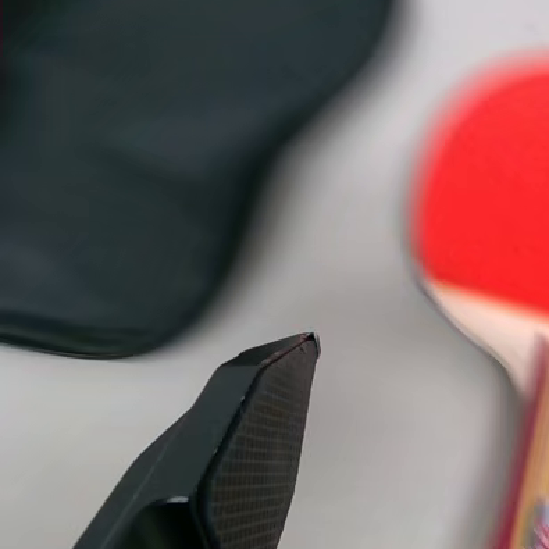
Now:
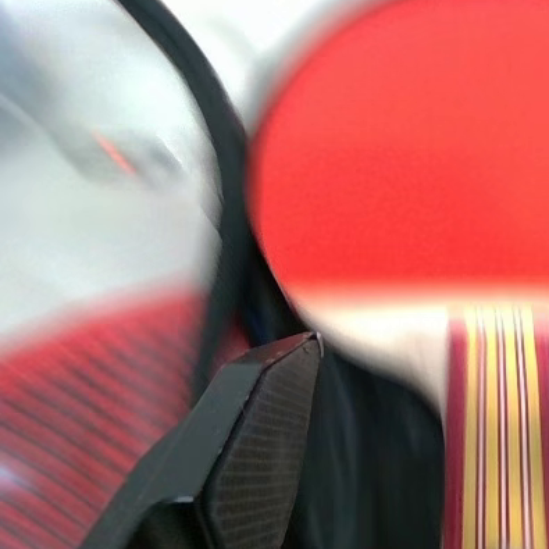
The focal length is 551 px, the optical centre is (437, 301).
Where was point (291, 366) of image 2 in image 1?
on the gripper
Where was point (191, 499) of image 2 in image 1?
on the gripper
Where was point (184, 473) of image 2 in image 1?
on the gripper
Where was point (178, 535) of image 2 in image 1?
on the gripper
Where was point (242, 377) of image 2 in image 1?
on the gripper
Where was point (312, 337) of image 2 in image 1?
on the gripper
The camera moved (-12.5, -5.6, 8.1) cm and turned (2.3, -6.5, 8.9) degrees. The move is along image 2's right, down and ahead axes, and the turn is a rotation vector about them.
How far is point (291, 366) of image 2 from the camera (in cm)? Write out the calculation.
Same point in image 1: it moves with the camera, so can't triangulate
Estimated depth ≈ 8.7 cm
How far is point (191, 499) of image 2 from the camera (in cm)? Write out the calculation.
Same point in image 1: it moves with the camera, so can't triangulate
Estimated depth ≈ 5.7 cm
